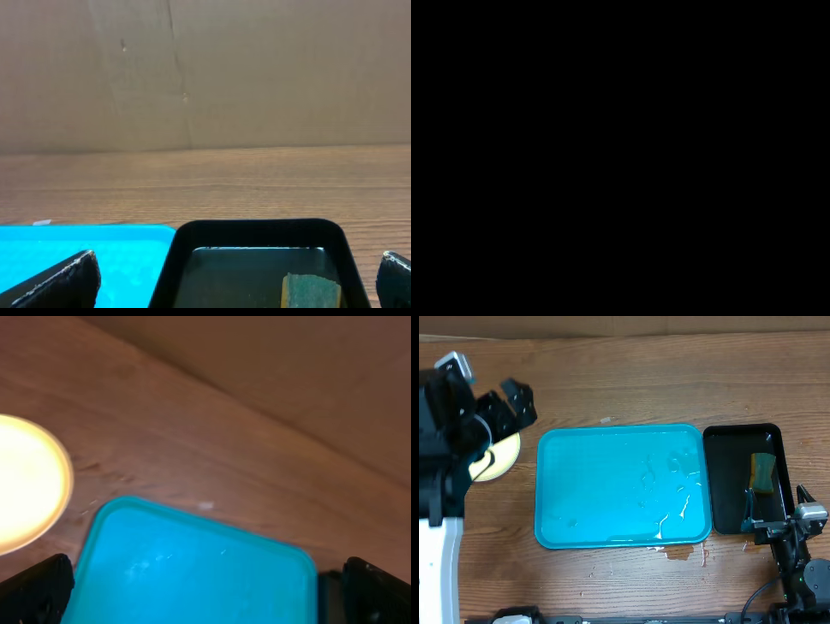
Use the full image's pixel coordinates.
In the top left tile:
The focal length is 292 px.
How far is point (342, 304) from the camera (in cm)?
27.3
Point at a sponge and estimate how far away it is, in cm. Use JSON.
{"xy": [311, 300], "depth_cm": 25.2}
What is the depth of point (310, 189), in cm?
47.0
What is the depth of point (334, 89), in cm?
56.9
